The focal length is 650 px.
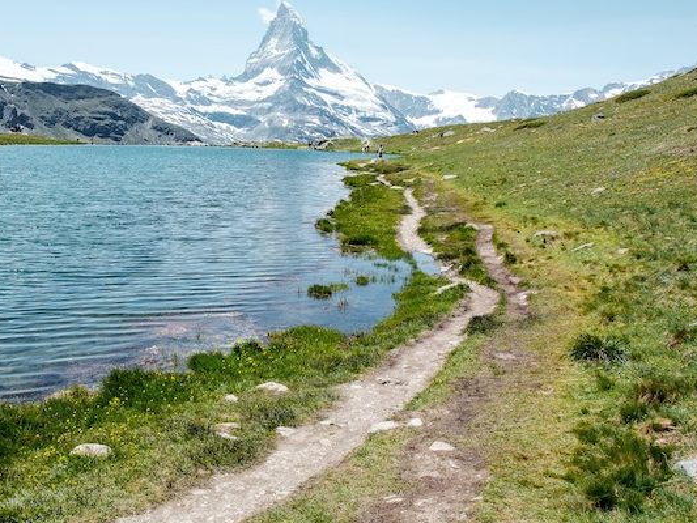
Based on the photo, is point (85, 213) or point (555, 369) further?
point (85, 213)

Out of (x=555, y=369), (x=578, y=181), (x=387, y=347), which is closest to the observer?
(x=555, y=369)

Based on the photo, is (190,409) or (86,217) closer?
(190,409)

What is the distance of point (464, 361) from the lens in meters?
24.8

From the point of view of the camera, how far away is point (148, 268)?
144 ft

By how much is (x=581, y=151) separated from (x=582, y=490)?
6904cm

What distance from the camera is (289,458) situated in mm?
17085

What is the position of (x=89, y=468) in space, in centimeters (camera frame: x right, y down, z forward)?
(-651, 522, 1574)

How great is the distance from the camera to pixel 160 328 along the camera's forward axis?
3056cm

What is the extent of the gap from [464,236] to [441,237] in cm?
266

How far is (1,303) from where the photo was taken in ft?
107

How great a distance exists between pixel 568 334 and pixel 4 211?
6294cm

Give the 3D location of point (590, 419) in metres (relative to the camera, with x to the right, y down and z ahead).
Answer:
(6.60, 4.33, 18.49)

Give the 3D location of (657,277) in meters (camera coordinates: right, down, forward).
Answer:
(13.73, 0.73, 30.44)

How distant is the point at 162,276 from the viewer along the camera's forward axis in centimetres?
4182

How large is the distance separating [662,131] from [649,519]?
222 ft

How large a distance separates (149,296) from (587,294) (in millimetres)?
23225

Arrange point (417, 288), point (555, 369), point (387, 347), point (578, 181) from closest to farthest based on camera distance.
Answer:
point (555, 369), point (387, 347), point (417, 288), point (578, 181)

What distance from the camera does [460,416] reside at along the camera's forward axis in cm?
1973

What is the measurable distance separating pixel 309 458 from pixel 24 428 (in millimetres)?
8358

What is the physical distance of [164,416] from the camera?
19.4 metres

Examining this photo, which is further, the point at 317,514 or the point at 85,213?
the point at 85,213

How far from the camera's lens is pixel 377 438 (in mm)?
18334
